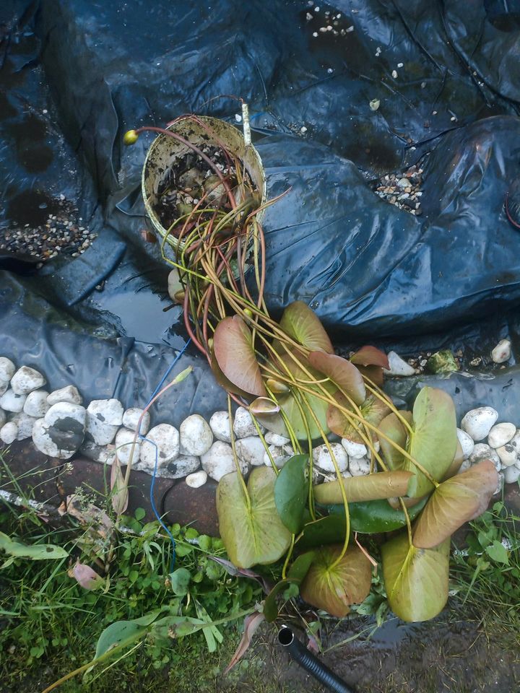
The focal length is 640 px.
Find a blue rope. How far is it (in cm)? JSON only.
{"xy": [156, 455], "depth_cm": 130.6}
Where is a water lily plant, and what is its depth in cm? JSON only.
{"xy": [310, 419], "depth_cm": 125.4}
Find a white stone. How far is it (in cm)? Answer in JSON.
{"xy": [55, 440], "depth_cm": 130.2}
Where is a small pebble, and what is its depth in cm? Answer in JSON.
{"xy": [195, 435], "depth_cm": 130.8}
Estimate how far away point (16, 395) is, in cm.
134.4
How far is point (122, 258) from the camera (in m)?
1.576
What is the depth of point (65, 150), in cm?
167.9
